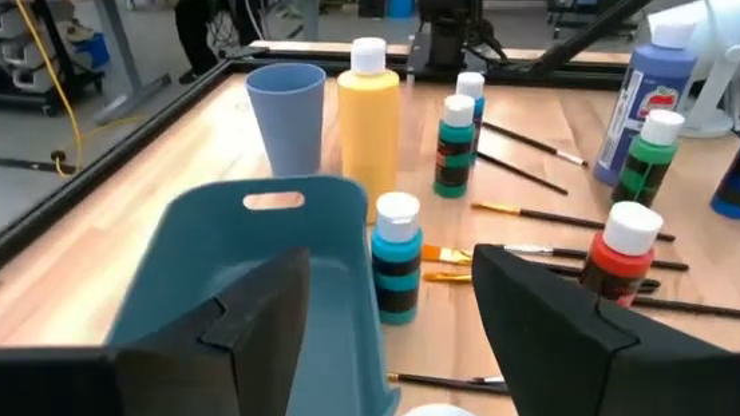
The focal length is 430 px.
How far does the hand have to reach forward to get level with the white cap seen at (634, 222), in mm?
134 mm
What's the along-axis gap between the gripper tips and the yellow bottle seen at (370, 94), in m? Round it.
0.24 m
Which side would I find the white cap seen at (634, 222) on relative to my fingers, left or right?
Right
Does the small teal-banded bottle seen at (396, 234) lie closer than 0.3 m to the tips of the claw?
Yes
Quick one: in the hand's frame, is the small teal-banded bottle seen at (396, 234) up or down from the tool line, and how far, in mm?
Down by 63 mm
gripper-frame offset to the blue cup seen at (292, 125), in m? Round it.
Left by 0.07 m, down by 0.03 m and forward by 0.33 m
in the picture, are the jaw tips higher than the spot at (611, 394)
Yes
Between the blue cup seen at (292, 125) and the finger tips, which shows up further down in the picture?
The finger tips
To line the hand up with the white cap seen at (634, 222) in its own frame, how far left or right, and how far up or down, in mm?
Right by 154 mm and down by 48 mm
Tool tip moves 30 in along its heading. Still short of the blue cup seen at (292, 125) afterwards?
No
